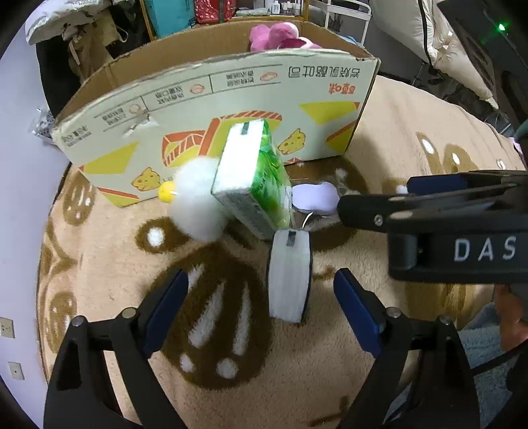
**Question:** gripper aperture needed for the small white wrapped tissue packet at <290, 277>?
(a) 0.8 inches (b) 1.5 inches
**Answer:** a

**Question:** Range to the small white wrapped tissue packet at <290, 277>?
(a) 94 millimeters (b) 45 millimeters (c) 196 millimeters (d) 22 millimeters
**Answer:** a

